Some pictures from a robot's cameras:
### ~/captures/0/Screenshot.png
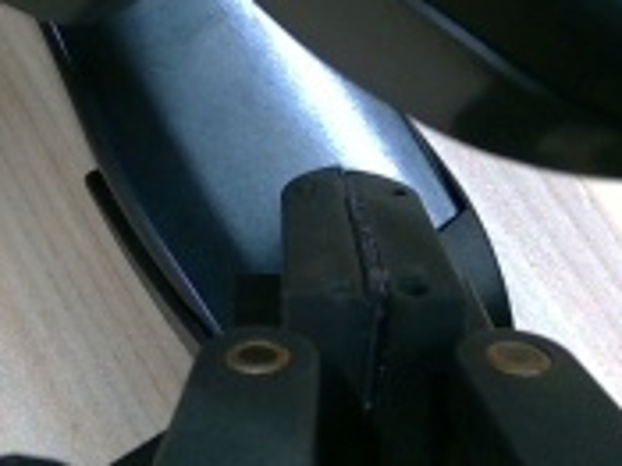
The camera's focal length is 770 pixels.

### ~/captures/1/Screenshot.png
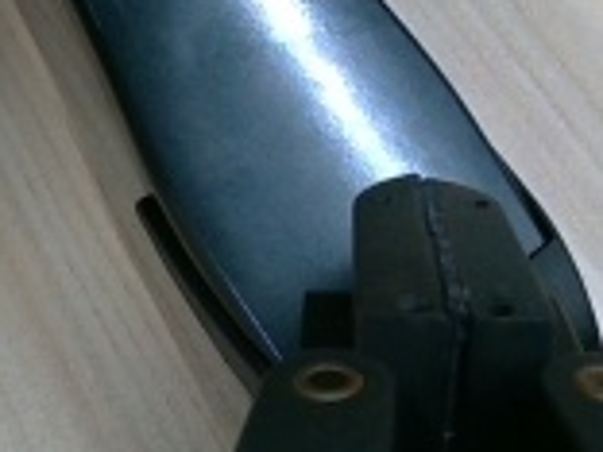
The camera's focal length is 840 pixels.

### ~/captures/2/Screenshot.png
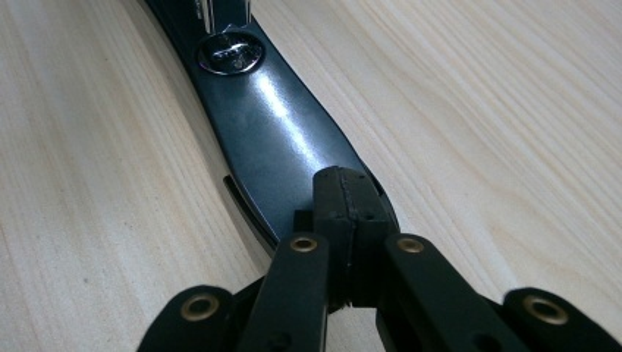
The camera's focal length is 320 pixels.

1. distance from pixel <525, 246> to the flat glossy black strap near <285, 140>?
Around 11.3 centimetres.
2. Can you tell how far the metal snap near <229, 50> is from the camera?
Around 13.5 centimetres.
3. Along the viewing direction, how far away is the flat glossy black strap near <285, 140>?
Around 12.4 centimetres.
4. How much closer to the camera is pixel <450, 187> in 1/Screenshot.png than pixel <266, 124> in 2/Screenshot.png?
2.5 centimetres.
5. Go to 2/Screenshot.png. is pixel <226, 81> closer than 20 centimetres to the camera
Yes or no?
Yes.
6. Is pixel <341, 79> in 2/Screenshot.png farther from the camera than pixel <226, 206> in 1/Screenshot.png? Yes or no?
Yes.
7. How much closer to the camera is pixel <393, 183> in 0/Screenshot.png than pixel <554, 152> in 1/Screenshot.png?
4.1 centimetres.
